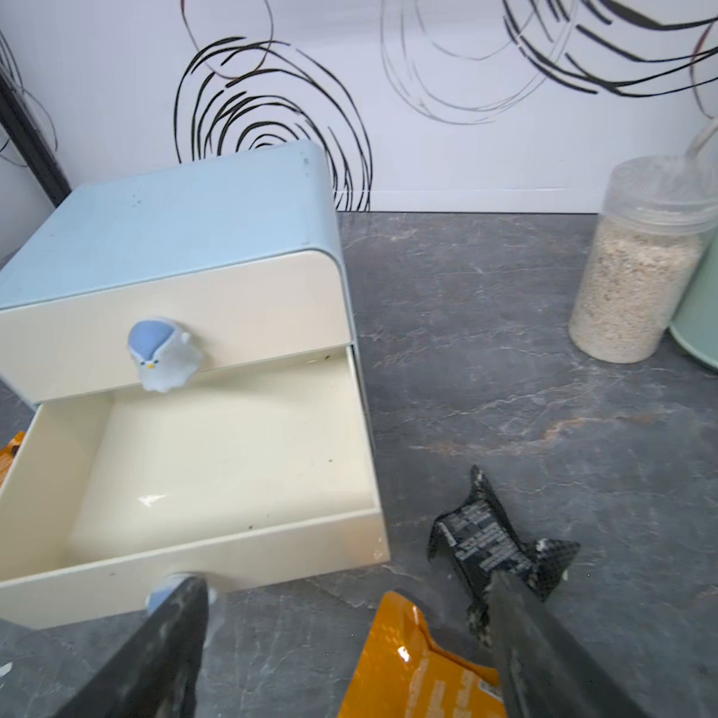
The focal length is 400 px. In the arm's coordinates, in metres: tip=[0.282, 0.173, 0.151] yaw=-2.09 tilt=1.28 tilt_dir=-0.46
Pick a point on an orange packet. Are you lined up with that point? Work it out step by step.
Orange packet: pixel (416, 681)
Going straight down, the gripper lands at: (407, 695)
Offset right in the image ≈ 0.006 m
Offset up in the image ≈ 0.004 m
Image right, in the arm's axes = (cos(yaw), sin(yaw)) = (cos(-2.09), sin(-2.09)) = (-0.496, -0.868)
Image up, in the arm's axes = (-sin(yaw), cos(yaw)) = (0.868, -0.496)
Move = offset right · image right + offset up · image up = 0.006 · (-0.496, -0.868) + 0.004 · (0.868, -0.496) = (0.000, -0.007) m
Goal = tip + move = (0.282, 0.173) + (0.000, -0.007) = (0.282, 0.166) m
Distance to move = √(0.000² + (-0.007)²) = 0.007 m
Lined up (within 0.02 m)? 0.007 < 0.02, so yes
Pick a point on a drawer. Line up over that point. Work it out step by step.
Drawer: pixel (216, 480)
Going straight down, the gripper lands at: (407, 695)
Offset right in the image ≈ -0.092 m
Offset up in the image ≈ 0.083 m
Image right, in the arm's axes = (cos(yaw), sin(yaw)) = (cos(-2.09), sin(-2.09)) = (-0.496, -0.868)
Image up, in the arm's axes = (-sin(yaw), cos(yaw)) = (0.868, -0.496)
Move = offset right · image right + offset up · image up = -0.092 · (-0.496, -0.868) + 0.083 · (0.868, -0.496) = (0.118, 0.039) m
Goal = tip + move = (0.282, 0.173) + (0.118, 0.039) = (0.400, 0.212) m
Distance to move = √(0.118² + 0.039²) = 0.124 m
Lined up before the move (within 0.02 m)? 0.124 ≥ 0.02, so no
